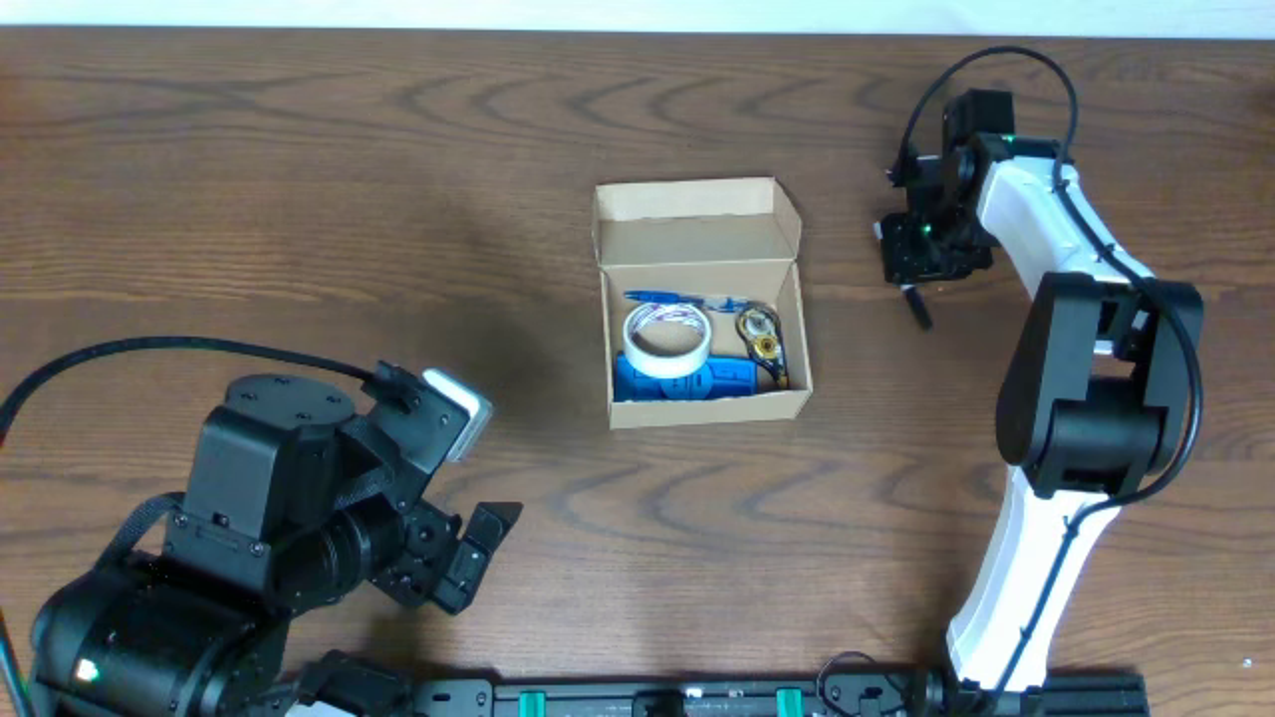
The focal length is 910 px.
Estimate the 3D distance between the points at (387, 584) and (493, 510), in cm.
7.3
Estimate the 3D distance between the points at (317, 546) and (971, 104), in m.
0.647
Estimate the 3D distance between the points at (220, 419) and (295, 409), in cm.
3.5
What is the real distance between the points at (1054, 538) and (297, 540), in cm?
46.8
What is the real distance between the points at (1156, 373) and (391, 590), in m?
0.471
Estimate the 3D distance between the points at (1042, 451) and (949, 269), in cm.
36.5
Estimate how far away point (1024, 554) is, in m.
0.611
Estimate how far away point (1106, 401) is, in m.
0.557
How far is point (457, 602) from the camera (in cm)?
53.6
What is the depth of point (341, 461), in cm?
43.4
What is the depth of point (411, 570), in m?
0.520
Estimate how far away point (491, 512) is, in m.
0.530
